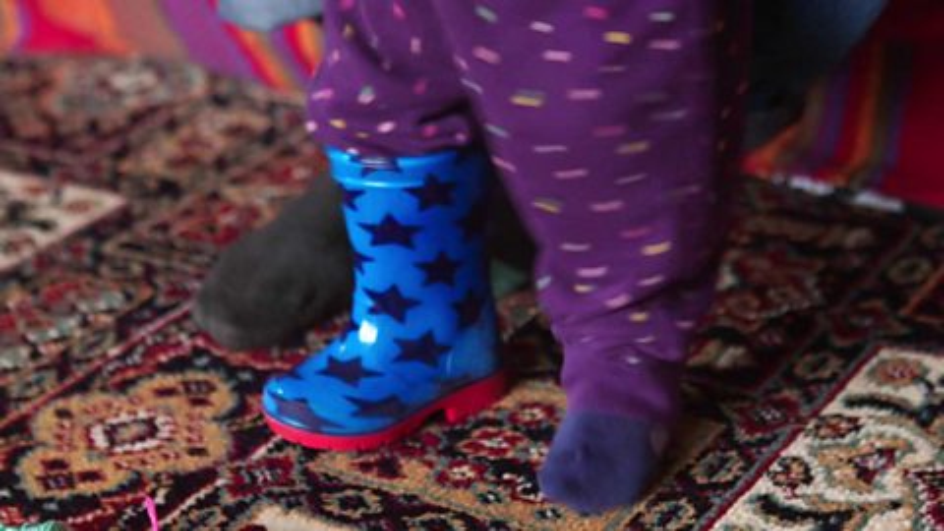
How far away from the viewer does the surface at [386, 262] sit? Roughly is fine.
1.5 meters.
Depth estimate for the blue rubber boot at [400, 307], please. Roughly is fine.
1.5 meters.
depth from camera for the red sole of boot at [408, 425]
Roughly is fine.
1.6 meters.
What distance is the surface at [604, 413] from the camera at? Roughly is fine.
1.5 meters.
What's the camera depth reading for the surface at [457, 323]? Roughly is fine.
1.6 meters.
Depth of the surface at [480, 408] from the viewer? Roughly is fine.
1.6 meters.
